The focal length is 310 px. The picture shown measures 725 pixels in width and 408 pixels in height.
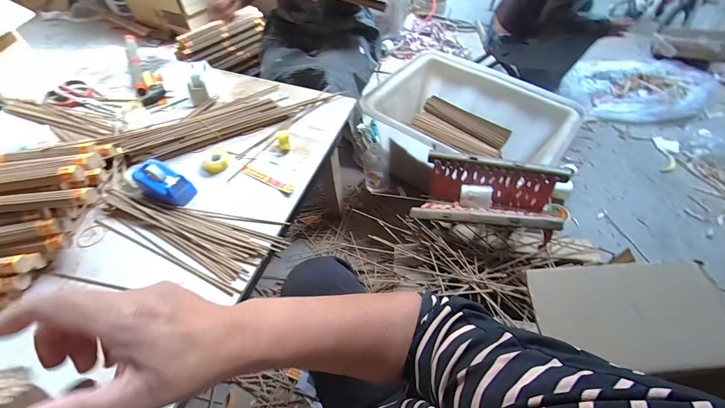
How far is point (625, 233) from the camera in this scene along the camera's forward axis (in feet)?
3.380

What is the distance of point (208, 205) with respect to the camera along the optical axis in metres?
0.587

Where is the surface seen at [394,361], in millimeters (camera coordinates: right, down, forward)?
(28, 139, 275)

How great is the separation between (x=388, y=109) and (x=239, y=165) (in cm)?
60.3

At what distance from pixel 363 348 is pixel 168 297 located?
0.153 m

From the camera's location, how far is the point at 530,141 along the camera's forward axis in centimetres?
105.4

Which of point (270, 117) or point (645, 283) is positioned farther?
point (270, 117)

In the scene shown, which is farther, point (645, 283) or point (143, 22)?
point (143, 22)

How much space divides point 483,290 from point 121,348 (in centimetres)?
61.7

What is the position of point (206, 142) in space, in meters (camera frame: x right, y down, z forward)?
(-0.336, -0.133, 0.671)

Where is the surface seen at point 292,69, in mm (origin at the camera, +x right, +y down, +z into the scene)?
(-192, -370, 860)

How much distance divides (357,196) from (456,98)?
20.50 inches

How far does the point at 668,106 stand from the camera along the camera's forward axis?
1411mm

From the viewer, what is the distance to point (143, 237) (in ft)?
1.760

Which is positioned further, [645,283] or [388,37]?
[388,37]

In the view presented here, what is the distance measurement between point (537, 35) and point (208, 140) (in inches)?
51.81

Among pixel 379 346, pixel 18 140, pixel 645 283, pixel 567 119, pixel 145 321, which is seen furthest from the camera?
pixel 567 119

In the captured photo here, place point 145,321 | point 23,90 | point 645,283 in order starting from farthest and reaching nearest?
point 23,90 > point 645,283 > point 145,321

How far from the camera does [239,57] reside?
1.121 metres

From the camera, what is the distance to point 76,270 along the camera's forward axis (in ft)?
1.668

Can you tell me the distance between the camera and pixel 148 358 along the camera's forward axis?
177mm

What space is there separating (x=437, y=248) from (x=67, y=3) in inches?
103.21

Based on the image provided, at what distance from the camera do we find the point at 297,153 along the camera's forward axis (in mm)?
666
